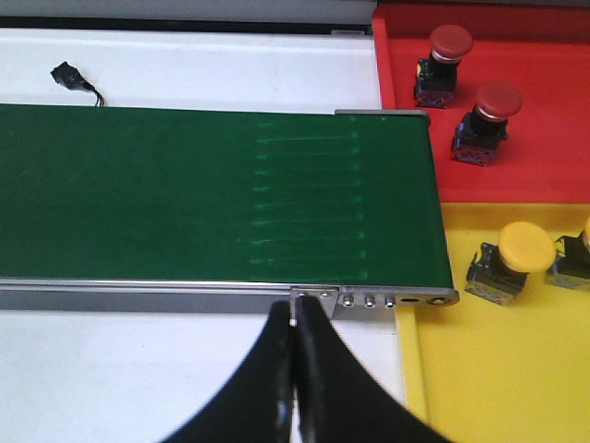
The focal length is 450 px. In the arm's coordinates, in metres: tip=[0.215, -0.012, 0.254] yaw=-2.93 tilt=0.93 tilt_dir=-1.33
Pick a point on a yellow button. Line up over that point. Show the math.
Yellow button: pixel (525, 245)
Spot straight below the gripper: (315, 441)
Error right in the image: about 0.146 m
Error up in the image: about 0.106 m
Image right, in the arm's axes = (cos(yaw), sin(yaw)) = (cos(-2.93), sin(-2.93)) = (-0.978, -0.210)
Image up, in the arm's axes = (-sin(yaw), cos(yaw)) = (0.210, -0.978)
Move = error right * image right + error up * image up = 0.146 * (-0.978, -0.210) + 0.106 * (0.210, -0.978) = (-0.121, -0.134) m
Target = tip + move = (0.215, -0.012) + (-0.121, -0.134) = (0.094, -0.146) m
Length of the move = sqrt((-0.121)^2 + (-0.134)^2) = 0.181 m
Lined up before the move (within 0.02 m)? 0.181 >= 0.02, so no
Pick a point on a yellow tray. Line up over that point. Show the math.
Yellow tray: pixel (494, 373)
Spot straight below the gripper: (315, 441)
Error right in the image: about 0.134 m
Error up in the image: about 0.042 m
Image right, in the arm's axes = (cos(yaw), sin(yaw)) = (cos(-2.93), sin(-2.93)) = (-0.978, -0.210)
Image up, in the arm's axes = (-sin(yaw), cos(yaw)) = (0.210, -0.978)
Move = error right * image right + error up * image up = 0.134 * (-0.978, -0.210) + 0.042 * (0.210, -0.978) = (-0.122, -0.069) m
Target = tip + move = (0.215, -0.012) + (-0.122, -0.069) = (0.093, -0.081) m
Length of the move = sqrt((-0.122)^2 + (-0.069)^2) = 0.140 m
Lined up before the move (within 0.02 m)? 0.140 >= 0.02, so no
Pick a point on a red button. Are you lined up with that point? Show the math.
Red button: pixel (452, 41)
Spot straight below the gripper: (315, 441)
Error right in the image: about 0.136 m
Error up in the image: about 0.302 m
Image right, in the arm's axes = (cos(yaw), sin(yaw)) = (cos(-2.93), sin(-2.93)) = (-0.978, -0.210)
Image up, in the arm's axes = (-sin(yaw), cos(yaw)) = (0.210, -0.978)
Move = error right * image right + error up * image up = 0.136 * (-0.978, -0.210) + 0.302 * (0.210, -0.978) = (-0.070, -0.324) m
Target = tip + move = (0.215, -0.012) + (-0.070, -0.324) = (0.145, -0.336) m
Length of the move = sqrt((-0.070)^2 + (-0.324)^2) = 0.331 m
Lined up (within 0.02 m)? 0.331 >= 0.02, so no
